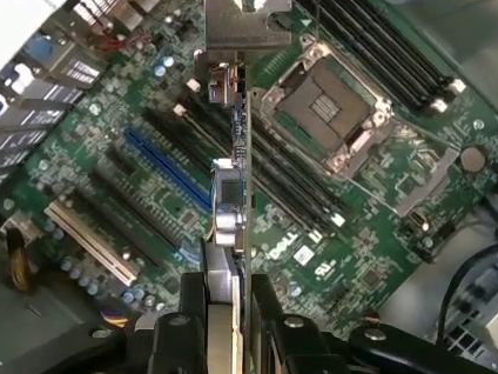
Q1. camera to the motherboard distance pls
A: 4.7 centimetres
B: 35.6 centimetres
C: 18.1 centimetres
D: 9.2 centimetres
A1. B

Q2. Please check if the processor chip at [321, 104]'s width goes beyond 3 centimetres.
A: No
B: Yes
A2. B

